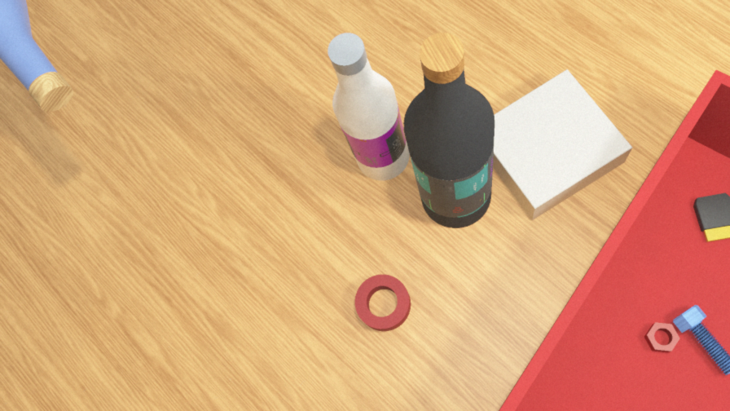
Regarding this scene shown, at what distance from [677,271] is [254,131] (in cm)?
48.3

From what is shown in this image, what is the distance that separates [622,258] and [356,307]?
0.275 meters

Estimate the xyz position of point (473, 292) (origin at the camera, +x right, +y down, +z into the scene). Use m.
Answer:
(0.113, 0.090, 0.719)

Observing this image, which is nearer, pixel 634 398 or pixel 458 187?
pixel 458 187

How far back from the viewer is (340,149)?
31.21 inches

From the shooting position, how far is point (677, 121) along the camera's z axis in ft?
2.433

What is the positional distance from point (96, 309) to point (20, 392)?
0.119 meters

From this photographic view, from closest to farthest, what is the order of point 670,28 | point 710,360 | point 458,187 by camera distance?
point 458,187
point 710,360
point 670,28

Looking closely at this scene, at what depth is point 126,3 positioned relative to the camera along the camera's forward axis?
90.5 cm

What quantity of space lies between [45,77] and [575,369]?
1.803 feet

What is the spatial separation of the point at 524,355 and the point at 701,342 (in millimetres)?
165

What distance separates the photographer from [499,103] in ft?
2.558

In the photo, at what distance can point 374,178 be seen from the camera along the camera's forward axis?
0.773m

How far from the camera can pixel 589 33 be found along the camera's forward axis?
78.9 cm

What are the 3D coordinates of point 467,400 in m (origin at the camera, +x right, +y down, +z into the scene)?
(0.101, 0.193, 0.687)

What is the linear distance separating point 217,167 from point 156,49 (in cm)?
18.9

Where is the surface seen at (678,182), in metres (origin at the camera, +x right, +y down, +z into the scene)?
(0.324, -0.024, 0.718)

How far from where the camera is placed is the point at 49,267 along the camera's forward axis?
804mm

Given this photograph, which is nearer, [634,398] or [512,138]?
[634,398]

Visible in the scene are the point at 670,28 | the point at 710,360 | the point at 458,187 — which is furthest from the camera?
the point at 670,28

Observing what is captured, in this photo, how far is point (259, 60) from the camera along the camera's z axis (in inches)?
33.31

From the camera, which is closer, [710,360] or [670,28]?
[710,360]

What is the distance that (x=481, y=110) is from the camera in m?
0.551
